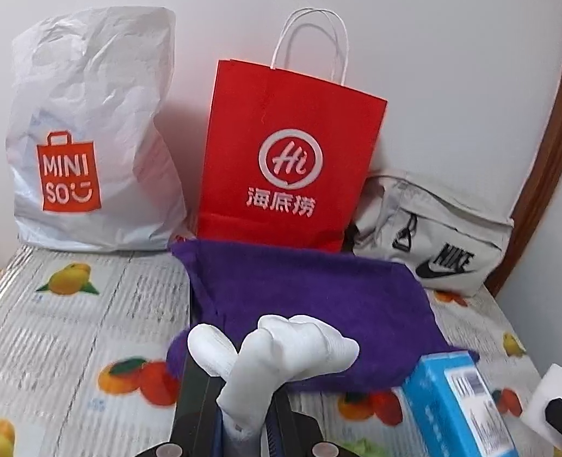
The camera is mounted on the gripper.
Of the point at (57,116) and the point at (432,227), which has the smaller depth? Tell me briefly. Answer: The point at (57,116), it seems.
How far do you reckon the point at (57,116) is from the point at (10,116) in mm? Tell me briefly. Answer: Approximately 99 mm.
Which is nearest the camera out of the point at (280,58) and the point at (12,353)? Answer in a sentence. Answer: The point at (12,353) is closer to the camera.
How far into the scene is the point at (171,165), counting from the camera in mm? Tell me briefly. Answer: Close to 432 mm.
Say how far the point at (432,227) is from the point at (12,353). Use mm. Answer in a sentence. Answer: It comes to 607 mm.
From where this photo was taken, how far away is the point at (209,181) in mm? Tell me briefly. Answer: Close to 461 mm.
